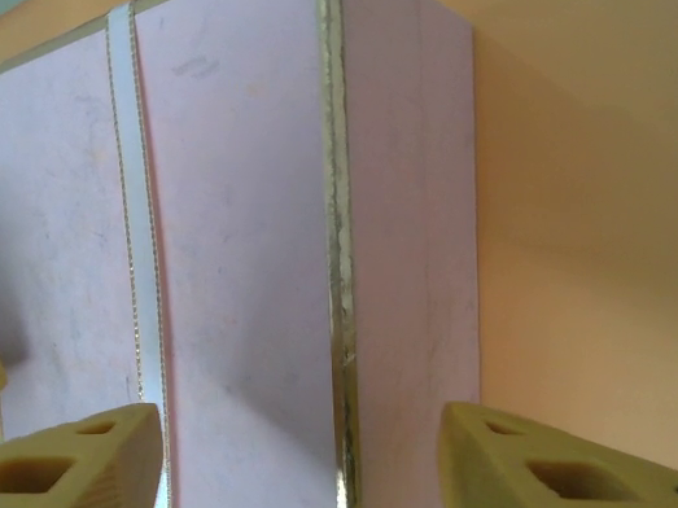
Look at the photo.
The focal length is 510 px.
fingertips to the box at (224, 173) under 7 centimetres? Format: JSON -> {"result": true}
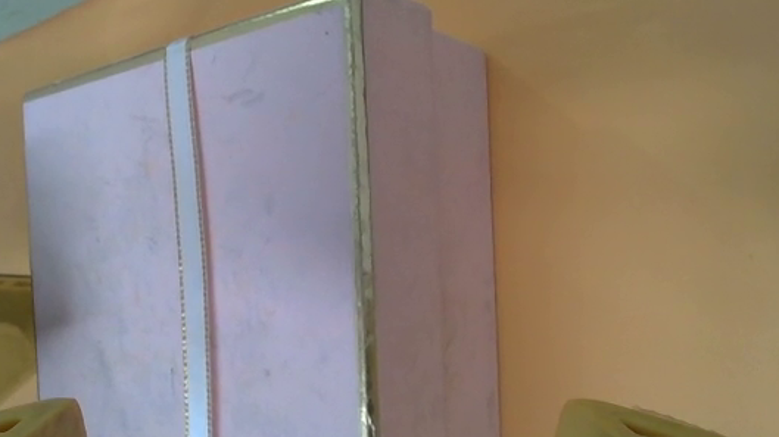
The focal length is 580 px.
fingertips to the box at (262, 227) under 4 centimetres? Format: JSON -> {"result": false}
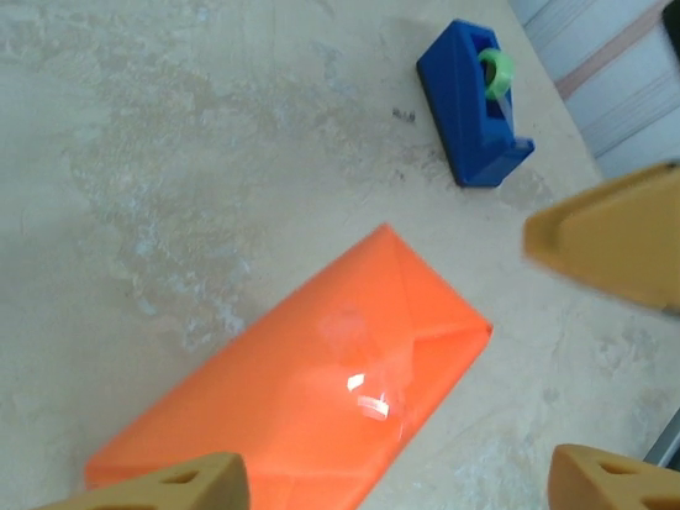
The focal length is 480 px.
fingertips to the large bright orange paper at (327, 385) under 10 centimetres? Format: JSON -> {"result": true}
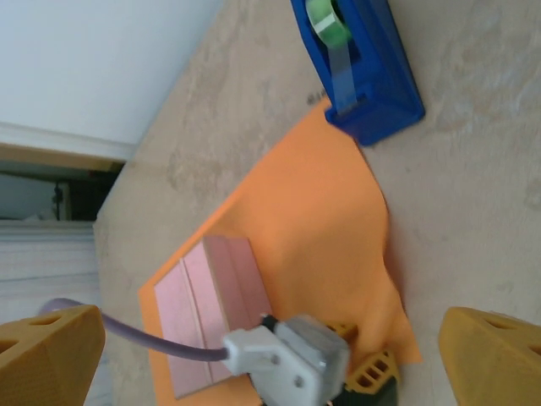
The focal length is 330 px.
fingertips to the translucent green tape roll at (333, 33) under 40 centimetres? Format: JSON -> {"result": true}
